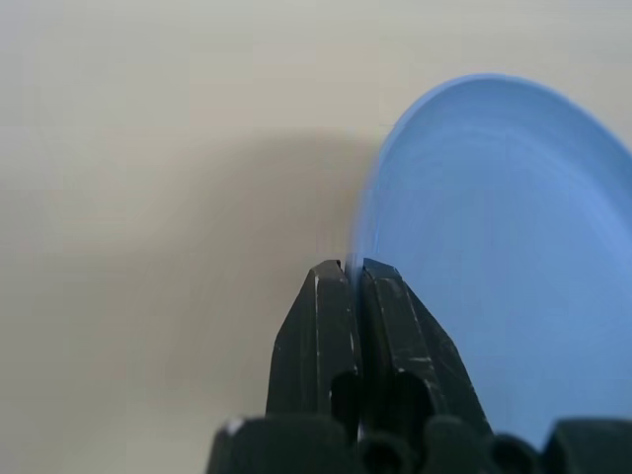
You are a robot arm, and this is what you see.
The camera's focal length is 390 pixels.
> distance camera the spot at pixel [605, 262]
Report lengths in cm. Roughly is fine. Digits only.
17
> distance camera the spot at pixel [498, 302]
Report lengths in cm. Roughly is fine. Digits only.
13
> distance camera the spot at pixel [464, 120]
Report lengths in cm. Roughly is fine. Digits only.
15
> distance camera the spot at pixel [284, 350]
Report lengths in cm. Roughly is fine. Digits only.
7
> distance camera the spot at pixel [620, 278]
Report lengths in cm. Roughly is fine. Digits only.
17
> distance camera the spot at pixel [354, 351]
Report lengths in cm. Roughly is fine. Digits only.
7
